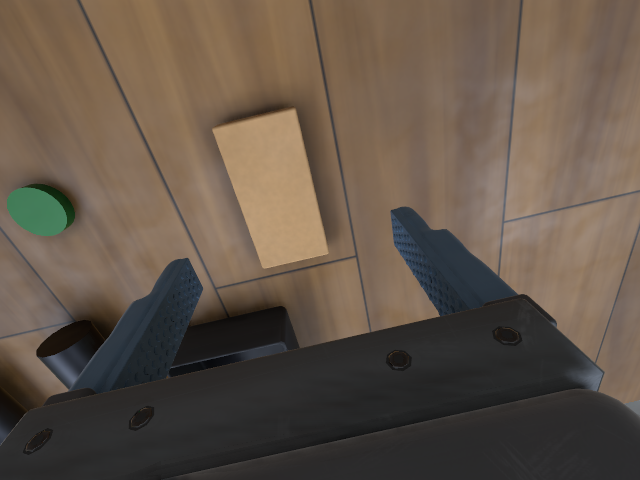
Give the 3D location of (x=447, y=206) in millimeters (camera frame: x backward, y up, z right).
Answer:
(-271, 30, 114)

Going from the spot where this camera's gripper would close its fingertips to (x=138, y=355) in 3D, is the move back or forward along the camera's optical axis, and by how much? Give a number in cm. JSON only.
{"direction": "back", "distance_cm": 5.4}

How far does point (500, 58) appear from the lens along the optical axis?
8.66 inches

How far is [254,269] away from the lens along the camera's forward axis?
0.931 ft

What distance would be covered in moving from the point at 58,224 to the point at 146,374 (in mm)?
210

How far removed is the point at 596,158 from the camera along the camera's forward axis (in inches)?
10.34

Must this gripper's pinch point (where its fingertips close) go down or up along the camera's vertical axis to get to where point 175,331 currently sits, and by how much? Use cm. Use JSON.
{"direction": "down", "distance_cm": 3.2}

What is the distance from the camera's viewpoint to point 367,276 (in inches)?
11.77

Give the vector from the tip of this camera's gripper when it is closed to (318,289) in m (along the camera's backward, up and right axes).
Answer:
(-0.149, -0.044, 0.012)

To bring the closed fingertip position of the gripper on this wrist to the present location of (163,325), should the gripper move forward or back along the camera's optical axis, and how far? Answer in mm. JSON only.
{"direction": "back", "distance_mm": 38}

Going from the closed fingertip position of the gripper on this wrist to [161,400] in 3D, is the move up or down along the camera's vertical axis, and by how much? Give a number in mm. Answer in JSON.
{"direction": "down", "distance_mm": 27}

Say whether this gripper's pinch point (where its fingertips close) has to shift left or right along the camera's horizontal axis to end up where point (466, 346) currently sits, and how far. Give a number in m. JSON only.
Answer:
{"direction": "right", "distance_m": 0.041}

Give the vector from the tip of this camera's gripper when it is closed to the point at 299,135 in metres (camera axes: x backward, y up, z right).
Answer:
(-0.063, 0.079, -0.001)

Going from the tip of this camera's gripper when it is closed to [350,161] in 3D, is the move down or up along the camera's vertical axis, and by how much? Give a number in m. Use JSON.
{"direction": "up", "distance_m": 0.069}

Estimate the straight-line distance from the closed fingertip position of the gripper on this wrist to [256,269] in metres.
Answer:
0.14

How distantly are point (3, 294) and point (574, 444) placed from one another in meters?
0.40

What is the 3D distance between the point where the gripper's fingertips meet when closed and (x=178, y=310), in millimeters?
58

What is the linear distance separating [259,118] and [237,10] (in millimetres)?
66

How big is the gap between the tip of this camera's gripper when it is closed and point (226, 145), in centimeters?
10.8

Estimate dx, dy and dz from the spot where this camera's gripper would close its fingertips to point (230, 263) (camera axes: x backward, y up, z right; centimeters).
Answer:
(-12.6, -1.6, -6.9)
